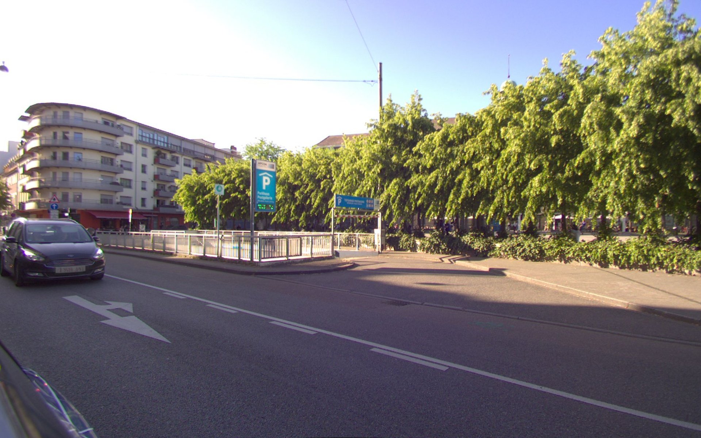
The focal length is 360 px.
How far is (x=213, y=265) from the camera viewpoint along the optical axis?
1422 cm

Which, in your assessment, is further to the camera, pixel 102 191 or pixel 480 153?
pixel 102 191

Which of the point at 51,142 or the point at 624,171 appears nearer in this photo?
the point at 624,171

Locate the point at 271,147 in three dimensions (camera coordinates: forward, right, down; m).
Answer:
(53.76, -10.90, -10.07)

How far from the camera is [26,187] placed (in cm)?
5390

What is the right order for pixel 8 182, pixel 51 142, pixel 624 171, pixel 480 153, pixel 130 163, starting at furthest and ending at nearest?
pixel 8 182 → pixel 130 163 → pixel 51 142 → pixel 480 153 → pixel 624 171

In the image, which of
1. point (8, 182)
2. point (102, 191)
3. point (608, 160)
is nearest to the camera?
point (608, 160)

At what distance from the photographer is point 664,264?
11.0 metres

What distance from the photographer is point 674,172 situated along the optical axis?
10202mm

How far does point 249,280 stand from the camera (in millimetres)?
11023

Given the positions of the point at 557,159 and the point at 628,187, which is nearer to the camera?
the point at 628,187

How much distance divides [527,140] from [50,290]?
1485 cm

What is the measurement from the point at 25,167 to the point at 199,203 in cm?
4258

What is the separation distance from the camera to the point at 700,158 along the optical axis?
10057mm

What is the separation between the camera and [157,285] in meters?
9.46

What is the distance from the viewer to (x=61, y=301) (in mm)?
7172

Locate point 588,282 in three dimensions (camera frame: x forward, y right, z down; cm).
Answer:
(935, 624, 162)

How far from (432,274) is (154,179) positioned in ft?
211

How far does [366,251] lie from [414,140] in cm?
634

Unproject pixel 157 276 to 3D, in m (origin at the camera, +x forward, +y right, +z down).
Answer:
(11.65, -6.00, 1.82)

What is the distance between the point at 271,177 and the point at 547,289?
10.4 m

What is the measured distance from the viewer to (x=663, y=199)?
1045 centimetres

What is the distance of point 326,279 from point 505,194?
8222 mm
